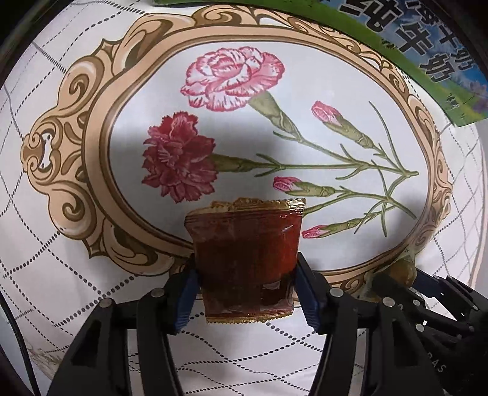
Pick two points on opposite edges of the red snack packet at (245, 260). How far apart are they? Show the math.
Actual size: about 5.6 cm
Edges: (195, 260), (297, 260)
Size in the image = 297 - 195 = 102 px
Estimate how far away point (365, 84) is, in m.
0.07
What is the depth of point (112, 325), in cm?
5.0
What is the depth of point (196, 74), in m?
0.07
